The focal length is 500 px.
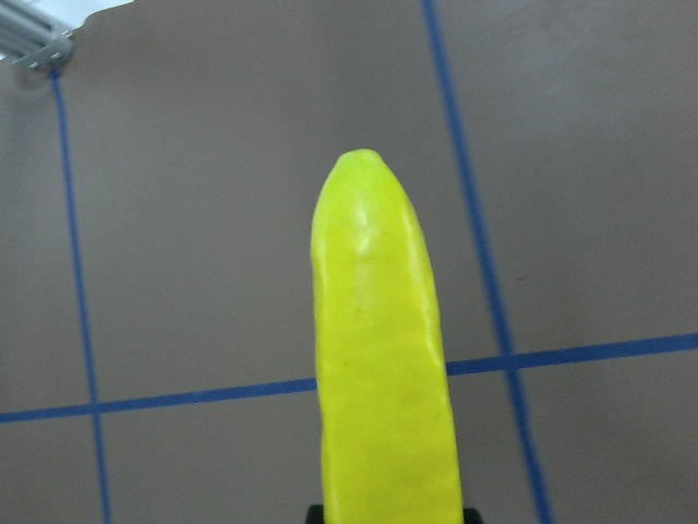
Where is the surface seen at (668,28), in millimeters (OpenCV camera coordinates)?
(204, -148, 320)

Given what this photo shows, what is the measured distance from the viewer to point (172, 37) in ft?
1.585

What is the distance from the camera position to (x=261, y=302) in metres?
0.438

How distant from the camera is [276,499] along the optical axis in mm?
429

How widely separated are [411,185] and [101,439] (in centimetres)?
40.0

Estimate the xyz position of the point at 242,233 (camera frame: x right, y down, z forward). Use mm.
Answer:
(-95, -24, 448)

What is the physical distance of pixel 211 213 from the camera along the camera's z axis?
462mm

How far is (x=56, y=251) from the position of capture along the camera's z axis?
0.542 metres

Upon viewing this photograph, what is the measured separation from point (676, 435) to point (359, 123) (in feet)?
1.011

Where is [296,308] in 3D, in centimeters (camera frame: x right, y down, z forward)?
(-4.5, 4.1, 42.5)

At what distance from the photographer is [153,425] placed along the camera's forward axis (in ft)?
1.577

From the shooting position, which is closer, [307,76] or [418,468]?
[418,468]

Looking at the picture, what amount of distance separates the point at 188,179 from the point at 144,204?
0.058 meters

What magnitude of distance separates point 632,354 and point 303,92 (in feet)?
1.036

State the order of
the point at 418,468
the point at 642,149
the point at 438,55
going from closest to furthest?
the point at 418,468
the point at 642,149
the point at 438,55

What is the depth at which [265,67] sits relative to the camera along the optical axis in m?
0.440

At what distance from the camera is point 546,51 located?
0.349 m

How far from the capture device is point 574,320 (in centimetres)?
34.0

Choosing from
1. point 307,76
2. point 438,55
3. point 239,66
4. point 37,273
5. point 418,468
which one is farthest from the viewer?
point 37,273

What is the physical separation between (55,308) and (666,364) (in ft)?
1.855

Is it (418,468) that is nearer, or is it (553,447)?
(418,468)

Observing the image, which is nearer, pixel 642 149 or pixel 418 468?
pixel 418 468

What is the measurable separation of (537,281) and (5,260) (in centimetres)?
57.3
